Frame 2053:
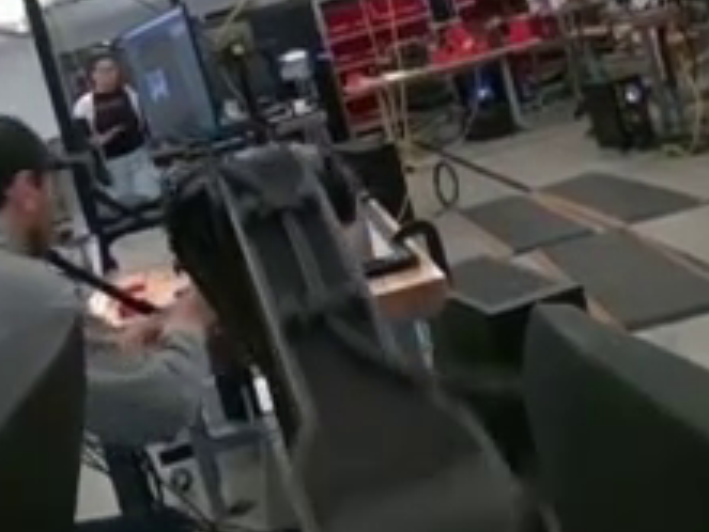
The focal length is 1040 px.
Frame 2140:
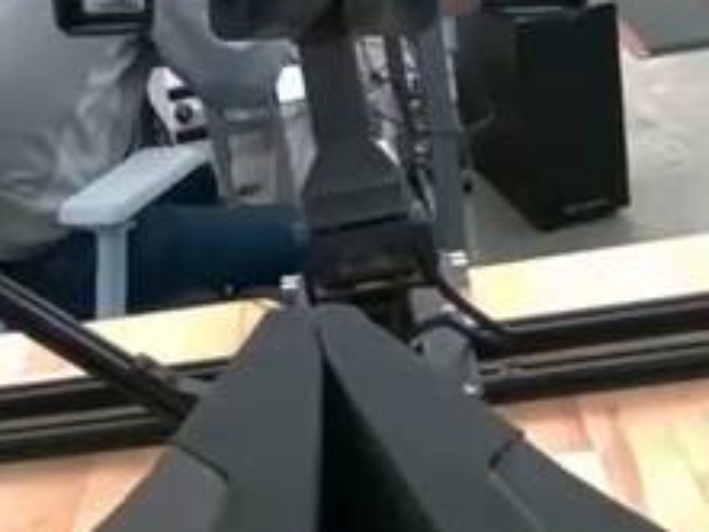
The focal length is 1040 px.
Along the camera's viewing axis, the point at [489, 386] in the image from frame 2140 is 2.3 feet out.
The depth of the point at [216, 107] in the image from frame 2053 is 10.5 feet.
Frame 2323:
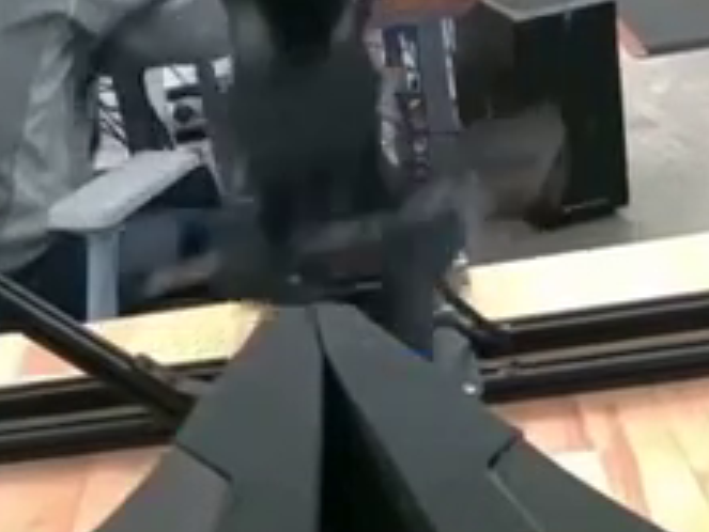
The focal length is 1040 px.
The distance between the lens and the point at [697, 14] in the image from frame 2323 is 13.0 feet.
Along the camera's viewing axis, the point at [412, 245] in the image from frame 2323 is 1.4 feet out.
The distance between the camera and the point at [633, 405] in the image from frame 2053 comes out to 0.3 feet.
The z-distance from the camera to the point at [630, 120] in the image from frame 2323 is 10.5 feet.
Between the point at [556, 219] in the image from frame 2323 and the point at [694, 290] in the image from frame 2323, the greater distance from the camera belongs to the point at [556, 219] in the image from frame 2323.
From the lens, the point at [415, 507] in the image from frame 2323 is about 0.2 feet away.
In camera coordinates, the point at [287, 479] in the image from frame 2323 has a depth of 0.2 feet.
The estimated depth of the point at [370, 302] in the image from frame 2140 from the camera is 2.3 feet.
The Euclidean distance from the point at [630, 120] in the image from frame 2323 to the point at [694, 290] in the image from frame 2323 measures 8.3 feet.
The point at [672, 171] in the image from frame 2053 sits 18.9 feet from the camera.
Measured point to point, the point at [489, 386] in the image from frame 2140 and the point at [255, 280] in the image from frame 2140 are 2.4 feet apart.
